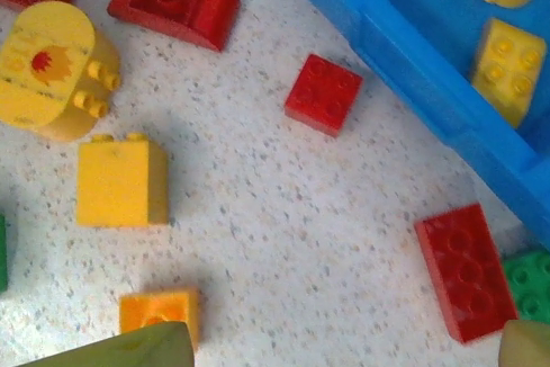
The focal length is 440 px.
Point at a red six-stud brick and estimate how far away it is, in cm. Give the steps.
Position in the image: (466, 271)
Edge pixels: (447, 212), (487, 335)
Size in the image = sqrt((487 - 447)^2 + (335 - 212)^2) = 129 px
Actual size: about 6.3 cm
Distance = focal length * actual size / size in the image = 440 * 6.3 / 129 = 21.5 cm
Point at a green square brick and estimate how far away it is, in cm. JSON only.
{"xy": [540, 288], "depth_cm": 22.2}
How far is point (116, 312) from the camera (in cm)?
22.1
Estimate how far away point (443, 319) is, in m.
0.235
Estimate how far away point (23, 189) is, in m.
0.224
